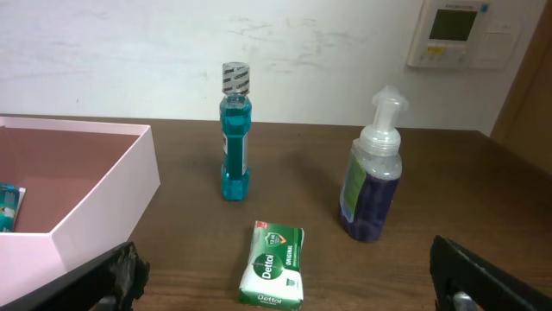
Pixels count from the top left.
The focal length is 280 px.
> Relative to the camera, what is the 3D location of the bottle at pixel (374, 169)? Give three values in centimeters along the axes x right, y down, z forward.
(10.7, 1.6, 29.4)
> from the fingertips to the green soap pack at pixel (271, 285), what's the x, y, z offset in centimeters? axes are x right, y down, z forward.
(-0.2, 7.9, 14.8)
